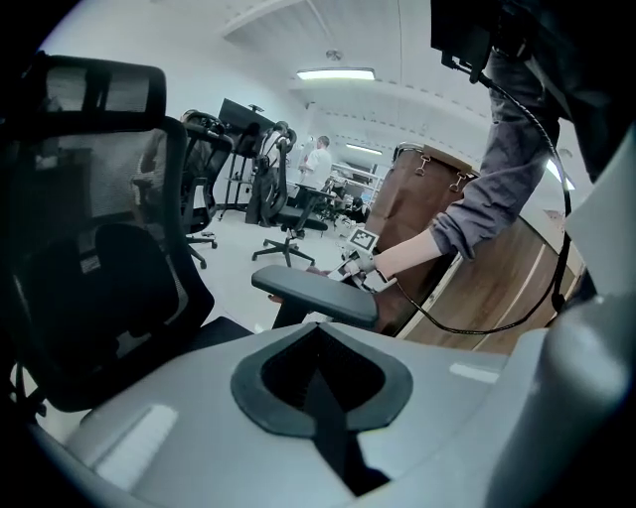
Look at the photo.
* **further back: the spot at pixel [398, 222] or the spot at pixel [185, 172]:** The spot at pixel [185, 172]
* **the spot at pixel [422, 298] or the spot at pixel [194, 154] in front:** The spot at pixel [422, 298]
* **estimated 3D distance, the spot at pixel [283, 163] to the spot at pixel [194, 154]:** 0.637 m
